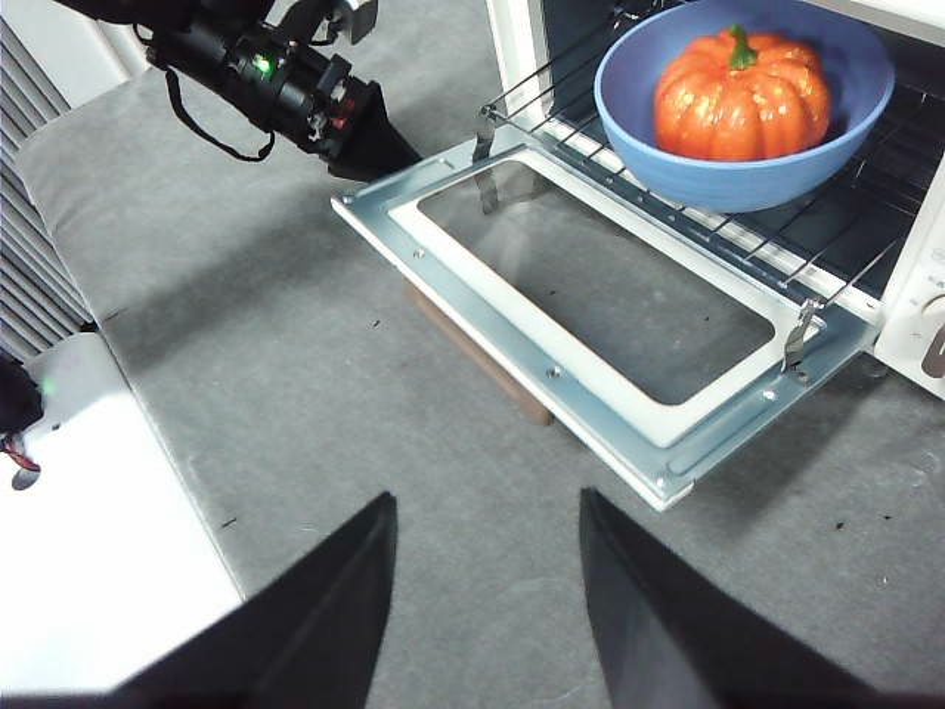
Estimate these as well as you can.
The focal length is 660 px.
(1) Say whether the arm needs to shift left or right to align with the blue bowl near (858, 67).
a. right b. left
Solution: a.
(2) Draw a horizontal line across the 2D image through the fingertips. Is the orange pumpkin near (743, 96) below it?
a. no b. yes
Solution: a.
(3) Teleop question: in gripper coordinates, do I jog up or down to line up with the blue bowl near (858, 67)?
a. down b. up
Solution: b.
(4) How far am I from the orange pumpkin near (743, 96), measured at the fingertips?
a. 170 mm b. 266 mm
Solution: b.
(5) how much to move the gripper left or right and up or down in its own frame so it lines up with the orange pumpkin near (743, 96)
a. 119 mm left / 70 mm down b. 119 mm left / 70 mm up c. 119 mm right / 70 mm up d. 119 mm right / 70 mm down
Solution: c.
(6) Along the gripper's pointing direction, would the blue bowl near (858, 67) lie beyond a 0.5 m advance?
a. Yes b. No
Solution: b.
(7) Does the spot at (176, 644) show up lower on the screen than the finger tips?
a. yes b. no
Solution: a.
